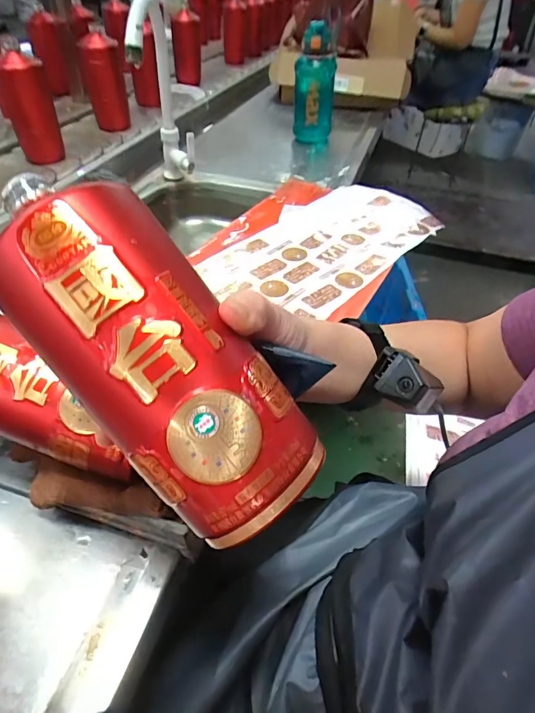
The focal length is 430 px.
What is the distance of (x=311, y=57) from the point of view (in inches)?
38.90

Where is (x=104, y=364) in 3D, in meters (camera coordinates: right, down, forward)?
(-0.067, 0.003, 0.176)

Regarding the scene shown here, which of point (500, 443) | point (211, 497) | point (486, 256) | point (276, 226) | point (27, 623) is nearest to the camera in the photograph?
point (211, 497)

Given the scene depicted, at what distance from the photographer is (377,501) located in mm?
403

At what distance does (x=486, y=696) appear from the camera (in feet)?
0.614

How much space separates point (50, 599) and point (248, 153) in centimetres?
94.2

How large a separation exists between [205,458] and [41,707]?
0.773ft

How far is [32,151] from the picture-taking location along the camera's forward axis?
2.760ft

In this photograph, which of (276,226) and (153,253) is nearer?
(153,253)

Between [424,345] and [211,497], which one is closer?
[211,497]

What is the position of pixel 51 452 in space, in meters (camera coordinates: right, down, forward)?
(-0.160, 0.071, 0.317)

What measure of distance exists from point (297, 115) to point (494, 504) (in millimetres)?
1080

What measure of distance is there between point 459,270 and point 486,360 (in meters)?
1.655

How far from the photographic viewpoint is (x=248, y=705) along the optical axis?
1.134 feet

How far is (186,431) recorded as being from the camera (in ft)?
0.579

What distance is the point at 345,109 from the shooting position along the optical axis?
127.2cm

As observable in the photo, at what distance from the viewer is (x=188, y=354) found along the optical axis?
0.179 meters

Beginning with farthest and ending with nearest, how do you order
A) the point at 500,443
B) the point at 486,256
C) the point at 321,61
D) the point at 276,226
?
1. the point at 486,256
2. the point at 321,61
3. the point at 276,226
4. the point at 500,443

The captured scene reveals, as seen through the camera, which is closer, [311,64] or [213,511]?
[213,511]

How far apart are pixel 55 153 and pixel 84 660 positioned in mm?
886

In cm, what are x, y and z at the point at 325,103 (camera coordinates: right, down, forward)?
(14.1, -61.6, 103.9)

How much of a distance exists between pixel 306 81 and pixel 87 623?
1.124 m

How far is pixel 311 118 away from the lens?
1.058m
